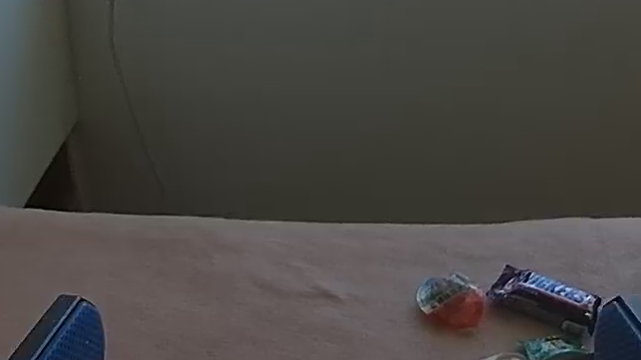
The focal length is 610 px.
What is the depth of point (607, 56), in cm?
81.8
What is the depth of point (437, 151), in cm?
86.3
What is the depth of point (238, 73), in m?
0.79
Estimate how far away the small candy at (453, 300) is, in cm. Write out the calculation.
Real span ≈ 4.4 cm
Opposite edges: (418, 290), (484, 309)
Apparent span = sqrt((484 - 418)^2 + (309 - 290)^2) = 69 px
Distance = focal length * real span / apparent span = 610 * 4.4 / 69 = 38.9 cm
